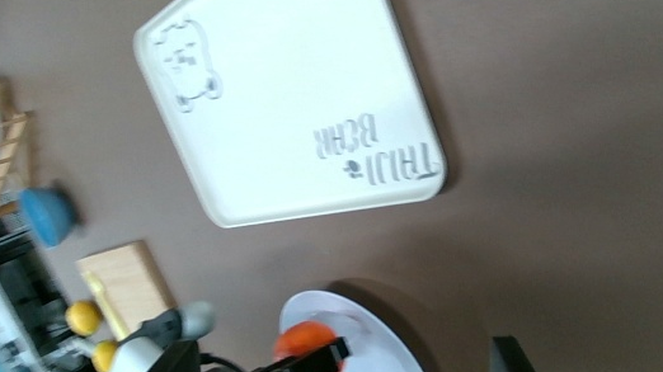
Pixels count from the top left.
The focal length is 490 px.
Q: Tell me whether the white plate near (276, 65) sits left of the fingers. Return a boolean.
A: True
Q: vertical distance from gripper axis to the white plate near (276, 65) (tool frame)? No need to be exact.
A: Up by 0.12 m
